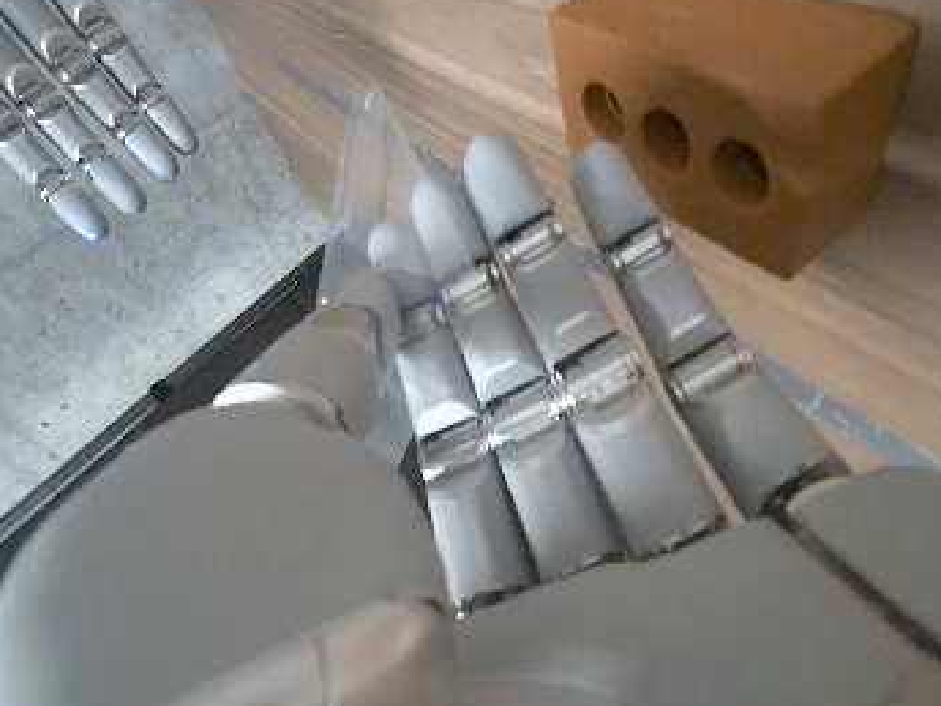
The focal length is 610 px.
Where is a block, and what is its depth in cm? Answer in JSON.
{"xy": [732, 77], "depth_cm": 15.5}
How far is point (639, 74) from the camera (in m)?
0.180
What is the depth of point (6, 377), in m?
0.809
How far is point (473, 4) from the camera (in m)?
0.293
